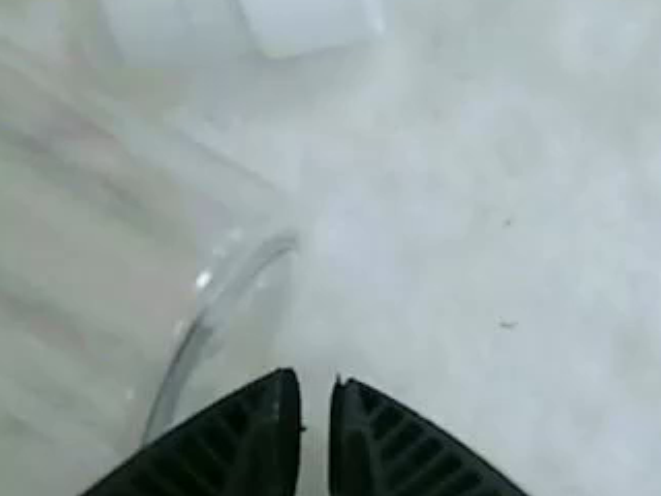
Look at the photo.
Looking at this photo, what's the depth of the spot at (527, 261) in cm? ~13.8 cm.
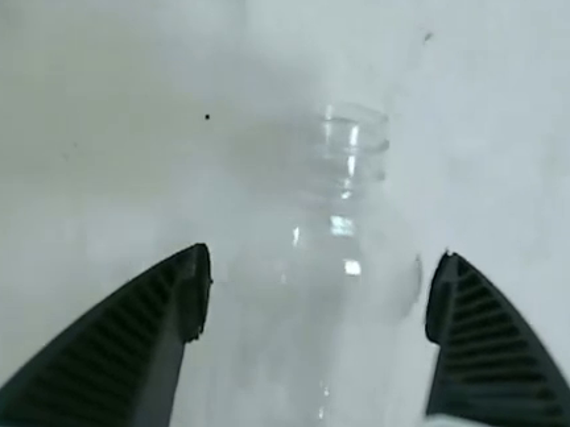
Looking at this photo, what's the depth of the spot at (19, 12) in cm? ~12.2 cm.
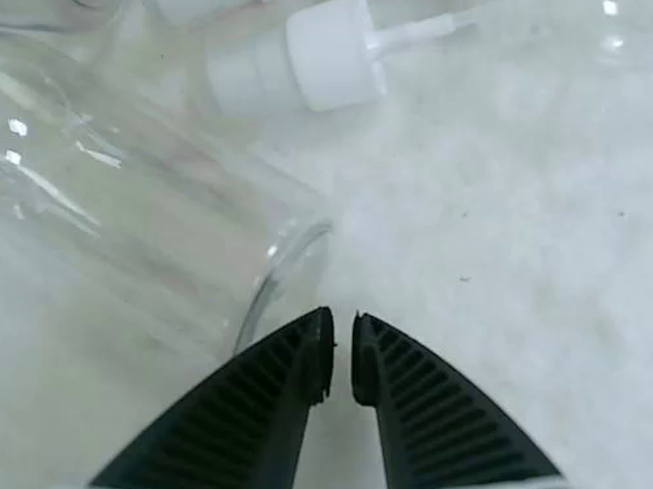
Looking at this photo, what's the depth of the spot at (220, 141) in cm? ~15.3 cm.
